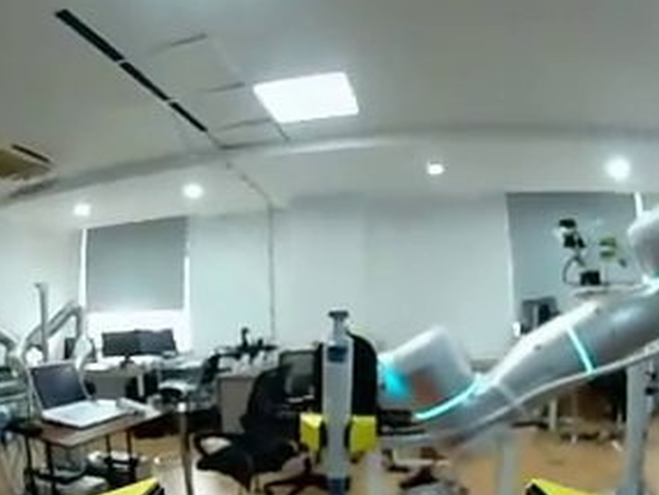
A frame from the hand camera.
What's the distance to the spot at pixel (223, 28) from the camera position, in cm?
Around 231.3 centimetres.
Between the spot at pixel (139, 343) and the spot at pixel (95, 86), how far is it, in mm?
Just about 3612 millimetres.
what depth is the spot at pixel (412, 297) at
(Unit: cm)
It's about 511.9 centimetres away.
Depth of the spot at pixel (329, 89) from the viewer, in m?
Looks like 2.978 metres.
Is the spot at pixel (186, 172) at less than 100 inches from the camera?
nope
